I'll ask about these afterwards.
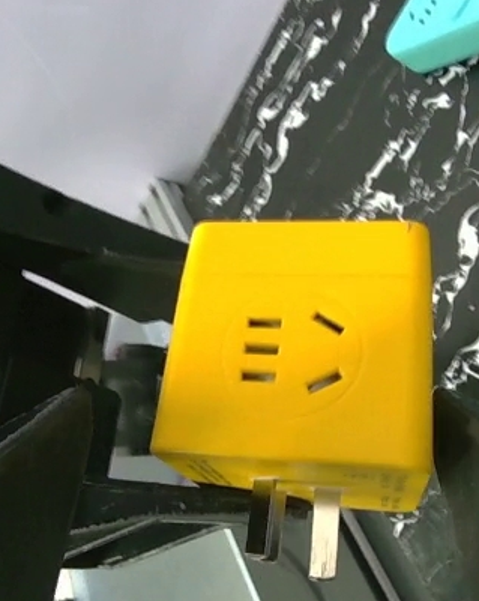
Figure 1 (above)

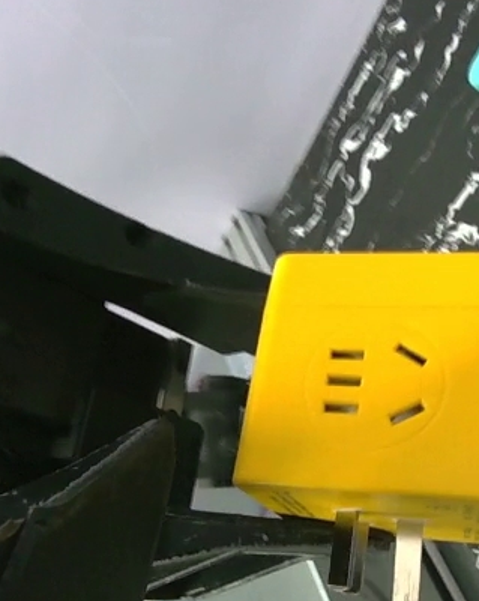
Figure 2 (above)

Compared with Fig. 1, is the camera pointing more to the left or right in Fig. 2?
left
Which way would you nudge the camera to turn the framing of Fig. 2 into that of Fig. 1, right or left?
right
